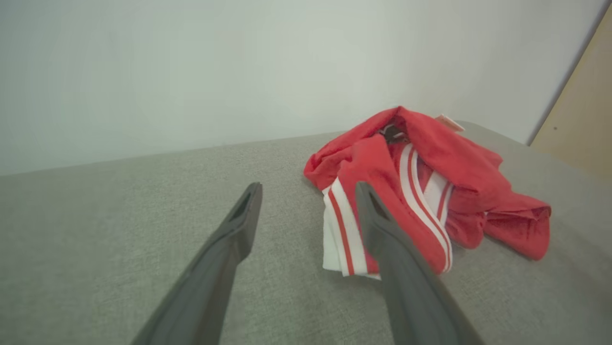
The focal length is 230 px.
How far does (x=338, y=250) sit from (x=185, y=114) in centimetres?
43.7

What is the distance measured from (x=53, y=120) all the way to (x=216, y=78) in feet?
0.944

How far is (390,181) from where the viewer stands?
177 mm

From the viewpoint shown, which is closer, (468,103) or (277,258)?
(277,258)

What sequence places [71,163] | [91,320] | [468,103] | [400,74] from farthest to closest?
[468,103] → [400,74] → [71,163] → [91,320]

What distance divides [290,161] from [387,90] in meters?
0.445

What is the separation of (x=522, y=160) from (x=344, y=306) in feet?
1.383

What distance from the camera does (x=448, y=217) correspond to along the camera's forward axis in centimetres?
19.5

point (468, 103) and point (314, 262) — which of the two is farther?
point (468, 103)

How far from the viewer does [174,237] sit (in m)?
0.194

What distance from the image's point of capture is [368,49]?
53.8cm

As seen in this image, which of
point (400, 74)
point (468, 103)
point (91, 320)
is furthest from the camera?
point (468, 103)

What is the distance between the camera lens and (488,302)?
17.2cm

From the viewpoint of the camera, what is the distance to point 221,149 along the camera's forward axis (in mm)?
345

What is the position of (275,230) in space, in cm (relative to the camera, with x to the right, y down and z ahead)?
(-2.7, 4.2, 20.8)

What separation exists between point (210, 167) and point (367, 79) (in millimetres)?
464

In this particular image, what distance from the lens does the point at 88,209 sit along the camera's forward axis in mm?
217

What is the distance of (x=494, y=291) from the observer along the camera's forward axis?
0.588 feet

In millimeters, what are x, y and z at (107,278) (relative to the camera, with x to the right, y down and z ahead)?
(-143, 68, 160)

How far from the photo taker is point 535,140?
1048mm

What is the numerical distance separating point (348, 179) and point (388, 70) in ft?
1.787

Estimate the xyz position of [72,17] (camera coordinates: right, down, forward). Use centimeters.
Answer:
(-35.4, -25.1, 32.3)

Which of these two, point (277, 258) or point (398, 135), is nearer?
point (277, 258)
